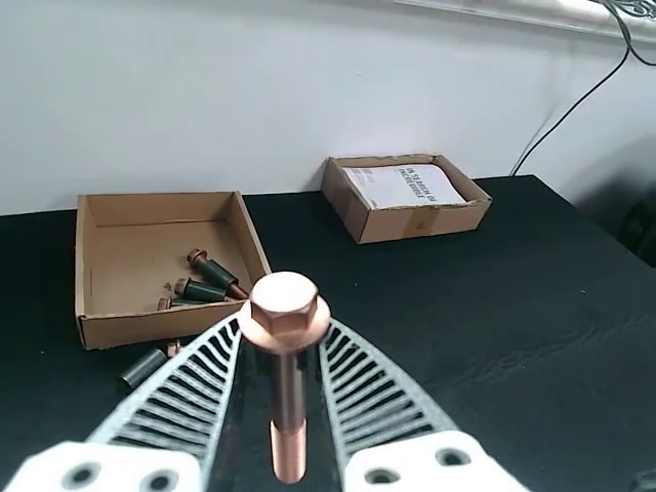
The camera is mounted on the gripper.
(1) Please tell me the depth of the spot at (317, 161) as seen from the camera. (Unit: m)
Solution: 0.571 m.
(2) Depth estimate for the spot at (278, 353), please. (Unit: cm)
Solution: Maybe 11.3 cm.
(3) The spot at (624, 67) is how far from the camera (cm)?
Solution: The depth is 70.5 cm.
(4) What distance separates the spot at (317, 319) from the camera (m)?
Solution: Roughly 0.118 m from the viewpoint.
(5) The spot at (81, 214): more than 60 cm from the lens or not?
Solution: No
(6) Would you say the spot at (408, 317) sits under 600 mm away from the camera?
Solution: Yes
